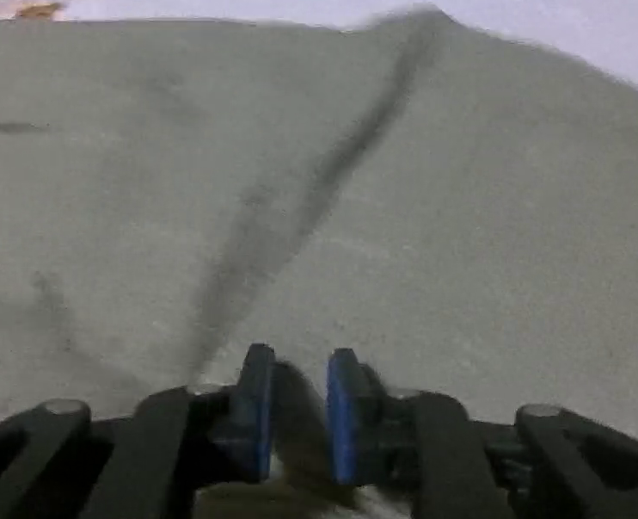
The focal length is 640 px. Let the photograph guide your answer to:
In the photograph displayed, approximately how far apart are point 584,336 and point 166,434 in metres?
0.11

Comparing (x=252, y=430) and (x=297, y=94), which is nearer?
(x=252, y=430)

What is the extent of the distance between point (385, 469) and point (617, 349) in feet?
0.27

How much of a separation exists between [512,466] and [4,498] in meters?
0.07

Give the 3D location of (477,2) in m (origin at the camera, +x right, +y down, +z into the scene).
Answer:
(0.095, -0.152, 0.351)

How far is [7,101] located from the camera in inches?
9.54

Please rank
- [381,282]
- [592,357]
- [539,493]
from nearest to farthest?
[539,493] → [592,357] → [381,282]

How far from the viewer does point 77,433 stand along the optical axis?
85 millimetres

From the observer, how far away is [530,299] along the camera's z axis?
161 mm

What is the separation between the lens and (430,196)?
0.19 m

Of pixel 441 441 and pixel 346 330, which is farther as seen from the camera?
pixel 346 330

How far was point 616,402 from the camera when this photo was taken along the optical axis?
0.14 meters

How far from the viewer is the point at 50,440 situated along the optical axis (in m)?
0.08

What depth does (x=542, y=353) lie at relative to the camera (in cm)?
15.0

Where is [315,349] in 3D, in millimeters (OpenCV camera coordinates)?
(-1, 22, 158)

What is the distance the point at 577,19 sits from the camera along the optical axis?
1.066 ft

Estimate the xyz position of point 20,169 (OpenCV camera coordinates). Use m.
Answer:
(-0.109, -0.032, 0.214)

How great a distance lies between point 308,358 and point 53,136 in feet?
0.46

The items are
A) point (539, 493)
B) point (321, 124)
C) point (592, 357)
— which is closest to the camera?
point (539, 493)

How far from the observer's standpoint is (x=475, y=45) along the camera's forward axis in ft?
0.80

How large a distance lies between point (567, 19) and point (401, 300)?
0.806 ft
